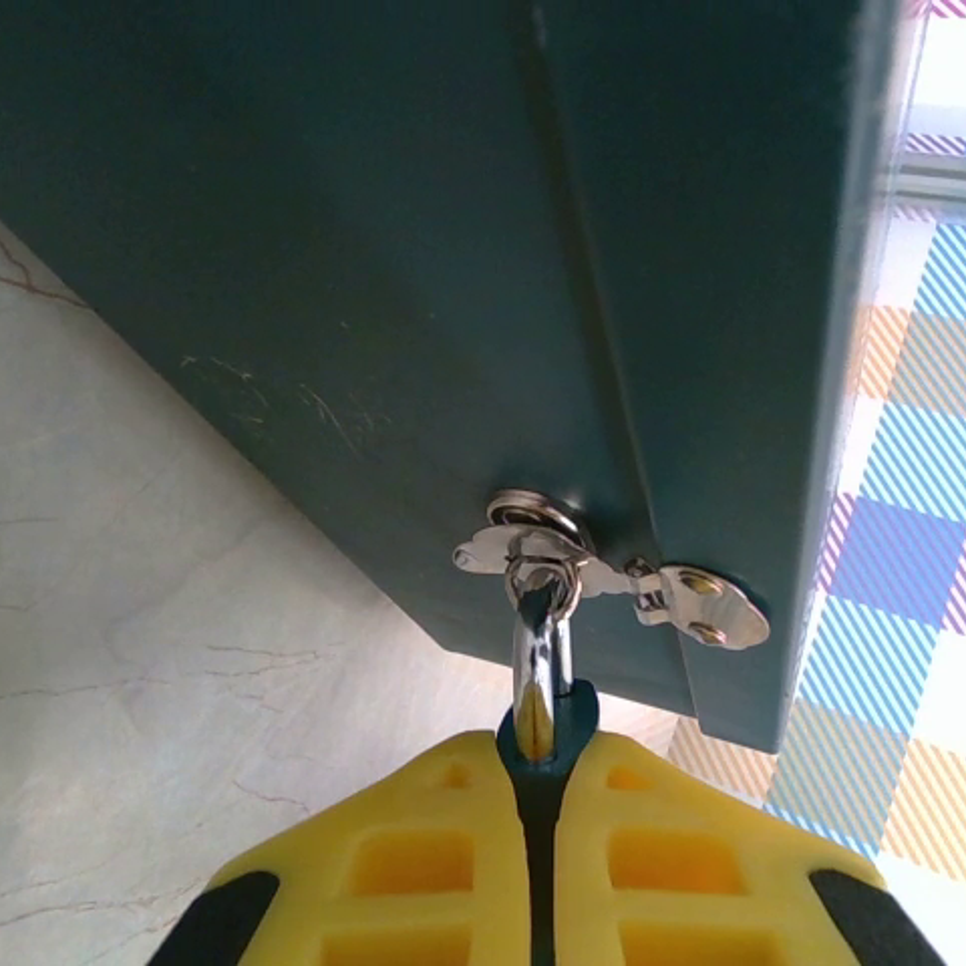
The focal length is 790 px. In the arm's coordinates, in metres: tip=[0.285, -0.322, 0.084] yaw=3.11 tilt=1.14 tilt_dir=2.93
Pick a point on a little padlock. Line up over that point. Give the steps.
Little padlock: at (546, 721)
Spot straight below the gripper: (141, 622)
Offset right in the picture ≈ 0.000 m
Offset up in the picture ≈ 0.012 m (as if seen from straight overhead; perspective puts the point's pixel below the landing spot)
Picture right, in the arm's axes = (cos(yaw), sin(yaw)) = (cos(3.11), sin(3.11)) = (-1.000, 0.032)
Picture up, in the arm's axes = (-sin(yaw), cos(yaw)) = (-0.032, -1.000)
Move = offset right * picture right + offset up * picture up = 0.000 * (-1.000, 0.032) + 0.012 * (-0.032, -1.000) = (0.000, -0.012) m
Goal = tip + move = (0.285, -0.322) + (0.000, -0.012) = (0.285, -0.334) m
Distance to move = sqrt(0.000^2 + (-0.012)^2) = 0.012 m
Lined up before the move (within 0.02 m)? 0.012 < 0.02, so yes
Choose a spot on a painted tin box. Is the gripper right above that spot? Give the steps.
Painted tin box: at (304, 242)
Spot straight below the gripper: (141, 622)
Offset right in the picture ≈ 0.001 m
Offset up in the picture ≈ 0.061 m
Picture right, in the arm's axes = (cos(yaw), sin(yaw)) = (cos(3.11), sin(3.11)) = (-1.000, 0.032)
Picture up, in the arm's axes = (-sin(yaw), cos(yaw)) = (-0.032, -1.000)
Move = offset right * picture right + offset up * picture up = 0.001 * (-1.000, 0.032) + 0.061 * (-0.032, -1.000) = (-0.003, -0.061) m
Goal = tip + move = (0.285, -0.322) + (-0.003, -0.061) = (0.282, -0.383) m
Distance to move = sqrt((-0.003)^2 + (-0.061)^2) = 0.061 m
Lined up (within 0.02 m)? 0.061 >= 0.02, so no
